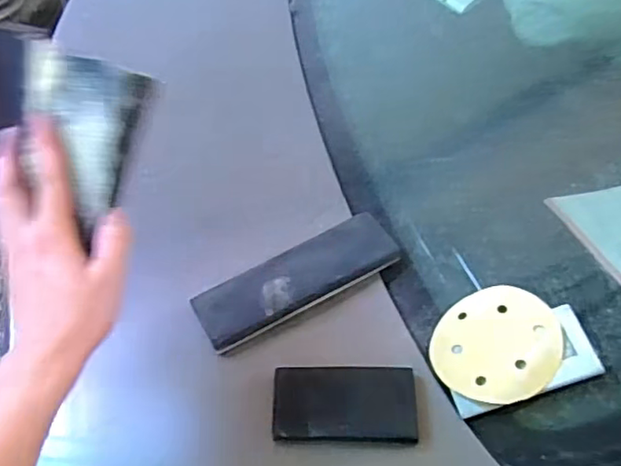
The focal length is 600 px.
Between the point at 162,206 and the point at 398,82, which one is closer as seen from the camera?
the point at 162,206

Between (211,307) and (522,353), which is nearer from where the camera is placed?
(522,353)

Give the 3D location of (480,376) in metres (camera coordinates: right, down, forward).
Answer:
(0.166, 0.141, 0.598)

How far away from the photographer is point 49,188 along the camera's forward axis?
0.438m

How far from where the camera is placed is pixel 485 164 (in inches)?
29.97

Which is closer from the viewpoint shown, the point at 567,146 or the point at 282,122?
the point at 567,146

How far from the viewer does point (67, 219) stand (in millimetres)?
435

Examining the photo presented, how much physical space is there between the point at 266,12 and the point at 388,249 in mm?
642

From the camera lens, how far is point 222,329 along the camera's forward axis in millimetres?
648

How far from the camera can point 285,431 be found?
1.900 ft

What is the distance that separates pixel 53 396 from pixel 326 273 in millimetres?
354

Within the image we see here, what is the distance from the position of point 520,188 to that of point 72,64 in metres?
0.516

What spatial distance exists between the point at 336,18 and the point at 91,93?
0.728m

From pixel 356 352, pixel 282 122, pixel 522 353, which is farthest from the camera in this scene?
pixel 282 122

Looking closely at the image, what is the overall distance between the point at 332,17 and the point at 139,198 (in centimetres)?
51.1

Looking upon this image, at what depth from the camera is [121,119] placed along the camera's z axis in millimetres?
435

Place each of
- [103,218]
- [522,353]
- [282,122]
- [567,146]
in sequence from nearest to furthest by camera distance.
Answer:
[103,218] < [522,353] < [567,146] < [282,122]

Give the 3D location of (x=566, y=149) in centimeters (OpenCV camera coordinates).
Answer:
(30.3, -9.9, 73.5)

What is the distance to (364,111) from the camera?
0.896 meters

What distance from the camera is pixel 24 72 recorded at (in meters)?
0.439

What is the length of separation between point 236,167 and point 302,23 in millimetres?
384

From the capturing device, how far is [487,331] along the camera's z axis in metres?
0.621

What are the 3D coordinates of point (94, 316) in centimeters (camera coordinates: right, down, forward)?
(-15.5, 6.0, 42.5)
